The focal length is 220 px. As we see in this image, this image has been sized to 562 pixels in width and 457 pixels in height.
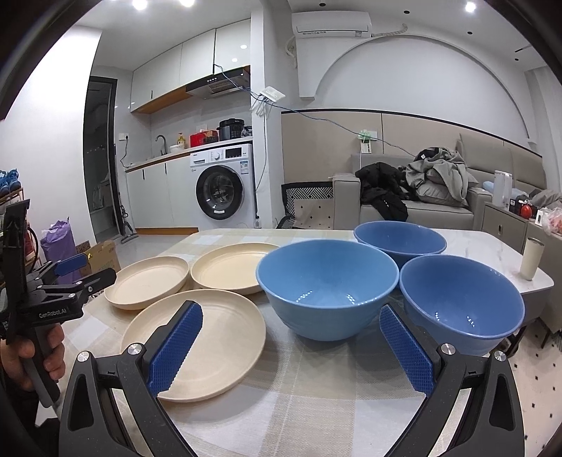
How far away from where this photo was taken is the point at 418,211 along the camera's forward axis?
58.69 inches

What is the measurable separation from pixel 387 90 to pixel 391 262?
8.551 feet

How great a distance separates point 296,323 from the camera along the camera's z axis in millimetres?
230

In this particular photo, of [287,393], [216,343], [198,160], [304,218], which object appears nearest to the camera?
[287,393]

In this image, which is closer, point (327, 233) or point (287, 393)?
point (287, 393)

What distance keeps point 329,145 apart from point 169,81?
2.267 metres

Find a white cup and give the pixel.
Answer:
(532, 258)

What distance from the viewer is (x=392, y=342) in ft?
0.297

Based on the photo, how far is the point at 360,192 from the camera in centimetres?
160.8

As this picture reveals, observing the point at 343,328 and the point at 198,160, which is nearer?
the point at 343,328

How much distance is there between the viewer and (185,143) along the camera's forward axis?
2579mm

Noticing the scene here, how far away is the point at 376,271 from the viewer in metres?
0.295

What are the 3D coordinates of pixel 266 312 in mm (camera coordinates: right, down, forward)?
(-39, 111, 331)

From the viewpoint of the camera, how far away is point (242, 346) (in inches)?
9.94

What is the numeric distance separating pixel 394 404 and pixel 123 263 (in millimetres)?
2402

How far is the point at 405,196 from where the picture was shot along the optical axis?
173.3 cm

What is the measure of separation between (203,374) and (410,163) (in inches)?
88.55

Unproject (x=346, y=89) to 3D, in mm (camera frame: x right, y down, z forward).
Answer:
(657, -1776, 1976)
